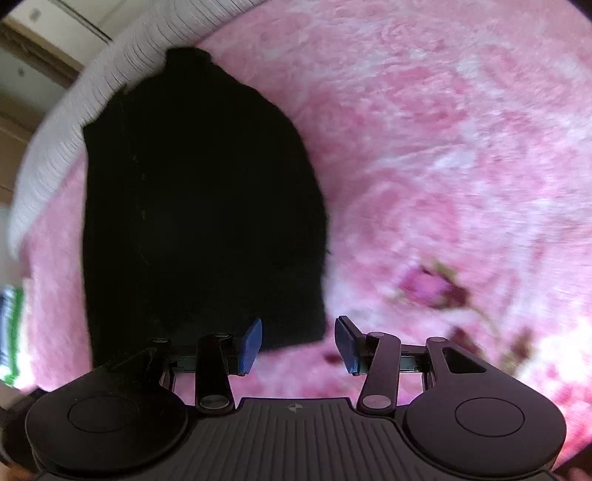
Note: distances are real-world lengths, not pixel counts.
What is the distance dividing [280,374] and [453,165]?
0.190 m

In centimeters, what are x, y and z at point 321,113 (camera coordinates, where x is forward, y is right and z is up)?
(22.4, 2.3, 13.0)

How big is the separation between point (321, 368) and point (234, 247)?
0.381 ft

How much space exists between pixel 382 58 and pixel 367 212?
0.177 m

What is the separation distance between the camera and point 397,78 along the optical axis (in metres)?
0.201

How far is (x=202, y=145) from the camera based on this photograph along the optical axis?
273 mm

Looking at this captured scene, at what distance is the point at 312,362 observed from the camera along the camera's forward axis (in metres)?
0.171

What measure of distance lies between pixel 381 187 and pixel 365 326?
0.312 ft

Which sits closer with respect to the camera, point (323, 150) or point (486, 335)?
point (486, 335)

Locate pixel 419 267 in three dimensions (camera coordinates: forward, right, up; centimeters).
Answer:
(15.8, 7.6, -0.6)

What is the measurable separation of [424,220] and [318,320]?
9.5cm

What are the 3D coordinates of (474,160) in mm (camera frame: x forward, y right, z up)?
(157, 126, 69)

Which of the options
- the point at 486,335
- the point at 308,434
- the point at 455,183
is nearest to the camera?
the point at 308,434

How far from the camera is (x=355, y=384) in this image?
0.156 metres

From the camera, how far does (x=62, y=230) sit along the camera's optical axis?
1.476ft

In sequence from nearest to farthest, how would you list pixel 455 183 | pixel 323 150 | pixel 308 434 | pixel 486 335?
pixel 308 434
pixel 486 335
pixel 455 183
pixel 323 150

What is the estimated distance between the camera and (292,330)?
0.183 meters

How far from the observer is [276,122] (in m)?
0.241

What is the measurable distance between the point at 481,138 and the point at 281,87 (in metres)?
0.209

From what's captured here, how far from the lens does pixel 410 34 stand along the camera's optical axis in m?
0.210

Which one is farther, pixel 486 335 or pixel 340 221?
pixel 340 221

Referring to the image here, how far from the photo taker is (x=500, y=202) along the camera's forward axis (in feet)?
0.470

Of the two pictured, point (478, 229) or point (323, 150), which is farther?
point (323, 150)
